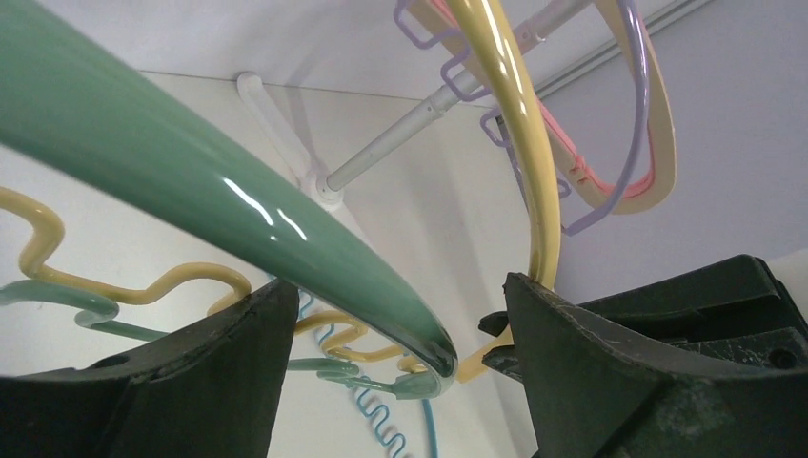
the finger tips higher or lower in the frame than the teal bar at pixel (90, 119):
lower
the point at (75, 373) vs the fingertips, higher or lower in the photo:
lower
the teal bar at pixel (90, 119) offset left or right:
left by 4.4cm
